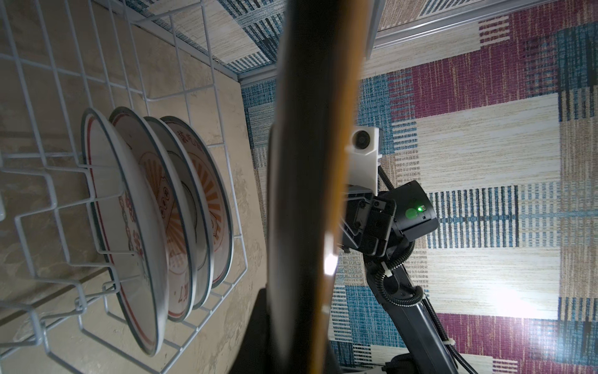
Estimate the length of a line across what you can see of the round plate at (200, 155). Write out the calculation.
Real size ~ 15.1 cm
Edges: (182, 121), (228, 270)
Size in pixels = sqrt((228 - 182)**2 + (270 - 121)**2) = 156 px
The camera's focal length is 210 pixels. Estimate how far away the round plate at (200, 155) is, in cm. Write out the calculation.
Depth = focal length * real size / size in pixels = 210 * 15.1 / 156 = 20.3 cm
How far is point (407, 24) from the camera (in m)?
0.54
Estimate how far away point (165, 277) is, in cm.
13.3
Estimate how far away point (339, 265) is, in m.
0.72
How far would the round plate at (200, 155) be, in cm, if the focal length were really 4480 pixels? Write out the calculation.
Depth = focal length * real size / size in pixels = 4480 * 15.1 / 156 = 433.6 cm
